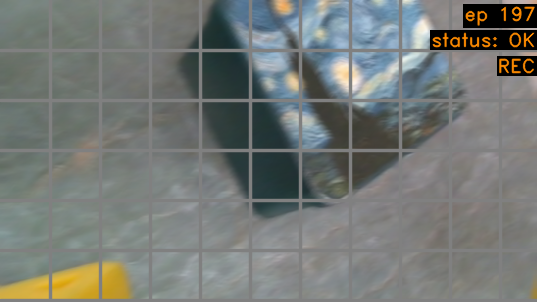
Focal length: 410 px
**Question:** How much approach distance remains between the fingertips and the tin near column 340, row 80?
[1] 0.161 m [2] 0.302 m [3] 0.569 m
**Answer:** 1

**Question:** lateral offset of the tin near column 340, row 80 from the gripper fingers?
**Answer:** Right 0.006 m

